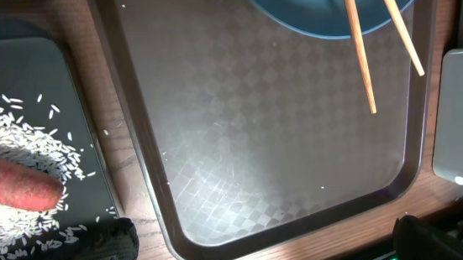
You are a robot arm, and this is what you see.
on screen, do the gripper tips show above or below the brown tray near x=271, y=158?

below

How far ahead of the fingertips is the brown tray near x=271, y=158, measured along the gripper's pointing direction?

16 cm

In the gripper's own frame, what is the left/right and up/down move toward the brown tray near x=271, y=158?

right: 1 cm, down: 7 cm

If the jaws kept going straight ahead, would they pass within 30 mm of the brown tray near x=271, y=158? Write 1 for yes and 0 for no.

0

